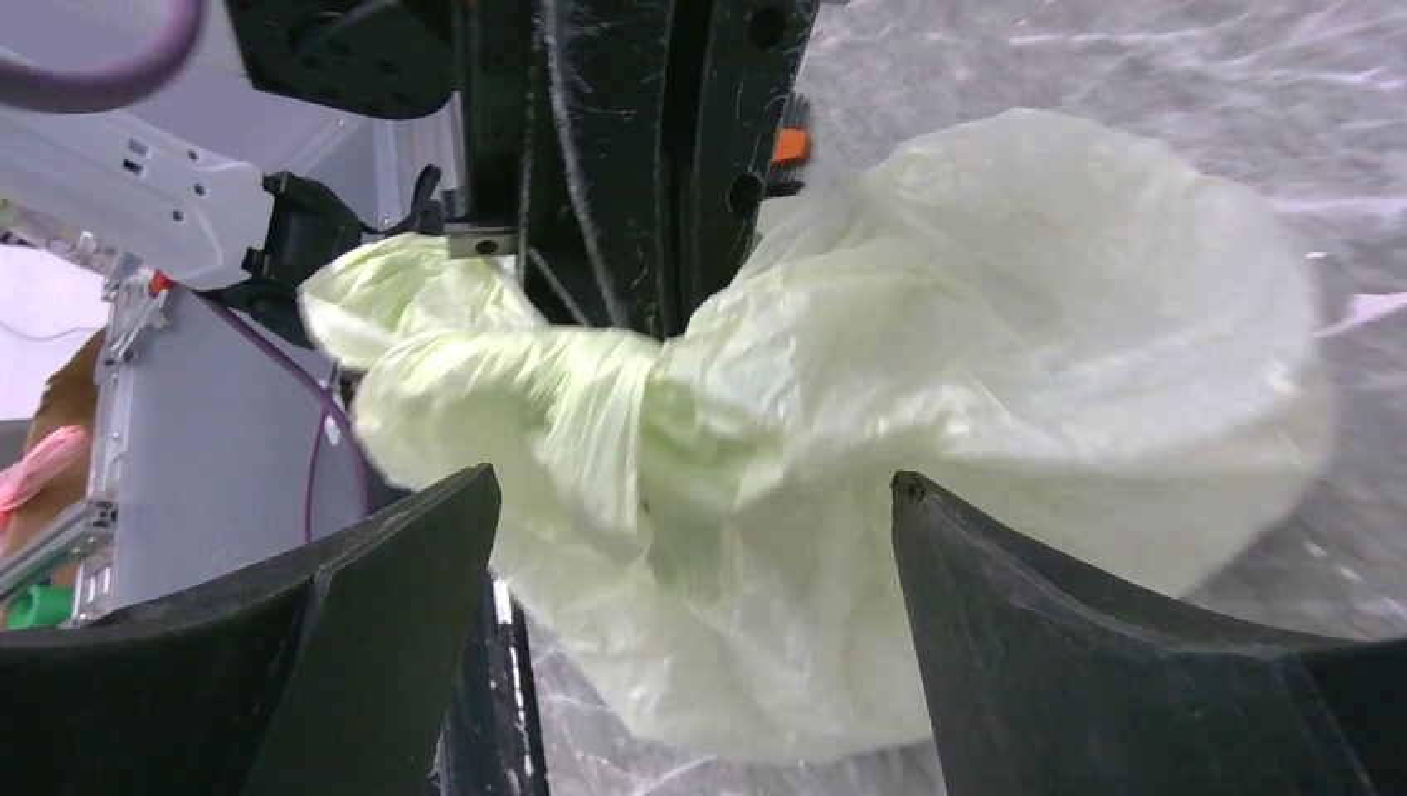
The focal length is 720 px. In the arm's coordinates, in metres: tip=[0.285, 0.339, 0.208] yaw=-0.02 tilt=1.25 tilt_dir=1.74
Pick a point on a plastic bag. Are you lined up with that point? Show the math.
Plastic bag: pixel (710, 556)
Spot straight below the gripper: (934, 567)
Gap right in the picture ~ -0.007 m
Gap up in the picture ~ -0.012 m
Picture right, in the arm's axes = (cos(yaw), sin(yaw)) = (cos(-0.02), sin(-0.02)) = (1.000, -0.020)
Picture up, in the arm's axes = (-sin(yaw), cos(yaw)) = (0.020, 1.000)
Move = gap right * picture right + gap up * picture up = -0.007 * (1.000, -0.020) + (-0.012) * (0.020, 1.000) = (-0.007, -0.012) m
Goal = tip + move = (0.285, 0.339) + (-0.007, -0.012) = (0.278, 0.327) m
Length of the move = sqrt((-0.007)**2 + (-0.012)**2) = 0.014 m
Lined up (within 0.02 m)? 0.014 < 0.02, so yes
